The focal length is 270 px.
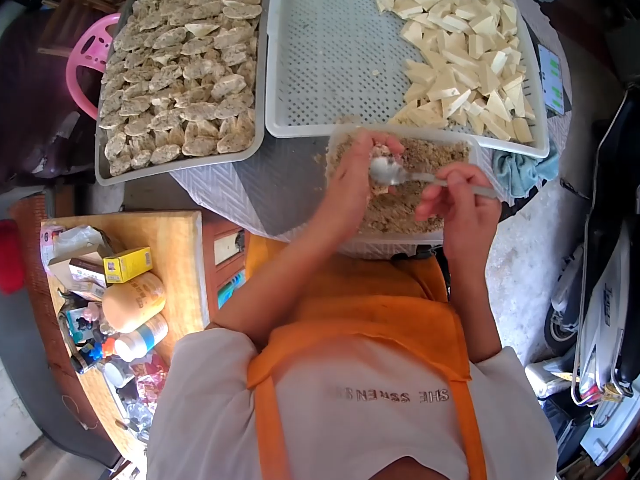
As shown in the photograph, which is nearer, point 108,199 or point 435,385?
point 435,385

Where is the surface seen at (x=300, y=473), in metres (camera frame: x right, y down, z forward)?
(-0.014, 0.150, 0.123)

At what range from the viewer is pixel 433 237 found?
347 millimetres

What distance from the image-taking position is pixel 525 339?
3.680 ft

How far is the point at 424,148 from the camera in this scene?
333 millimetres

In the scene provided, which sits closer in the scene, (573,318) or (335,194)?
(335,194)

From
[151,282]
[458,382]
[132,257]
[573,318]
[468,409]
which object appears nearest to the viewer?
[468,409]

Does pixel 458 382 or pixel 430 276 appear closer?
pixel 458 382

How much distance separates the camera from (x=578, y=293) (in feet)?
2.390

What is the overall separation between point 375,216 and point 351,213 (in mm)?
106

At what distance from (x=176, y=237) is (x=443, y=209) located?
1.792 ft

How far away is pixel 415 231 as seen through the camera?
0.341 metres

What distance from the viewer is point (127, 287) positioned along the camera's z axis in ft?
1.494

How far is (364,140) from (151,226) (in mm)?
568

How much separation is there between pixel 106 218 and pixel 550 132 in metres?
1.069

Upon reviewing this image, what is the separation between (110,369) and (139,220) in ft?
1.474

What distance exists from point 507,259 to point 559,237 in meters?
0.446

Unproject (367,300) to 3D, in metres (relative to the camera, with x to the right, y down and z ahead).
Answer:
(0.058, 0.074, 0.317)

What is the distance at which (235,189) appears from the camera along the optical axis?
394 millimetres

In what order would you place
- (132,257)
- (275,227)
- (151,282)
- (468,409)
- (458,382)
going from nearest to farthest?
(468,409), (458,382), (275,227), (132,257), (151,282)

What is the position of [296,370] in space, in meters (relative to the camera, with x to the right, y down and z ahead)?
(-0.021, 0.110, 0.207)

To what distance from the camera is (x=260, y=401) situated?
0.180 meters

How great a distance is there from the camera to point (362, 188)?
23.9 centimetres
